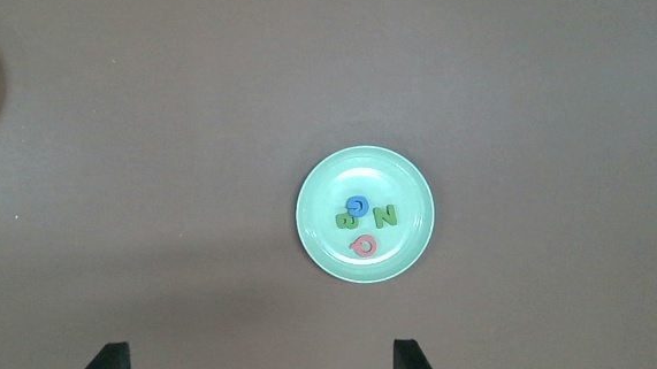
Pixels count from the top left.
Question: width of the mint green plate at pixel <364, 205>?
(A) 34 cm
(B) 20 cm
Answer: B

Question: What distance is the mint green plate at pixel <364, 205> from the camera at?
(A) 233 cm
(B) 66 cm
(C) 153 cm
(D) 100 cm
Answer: B

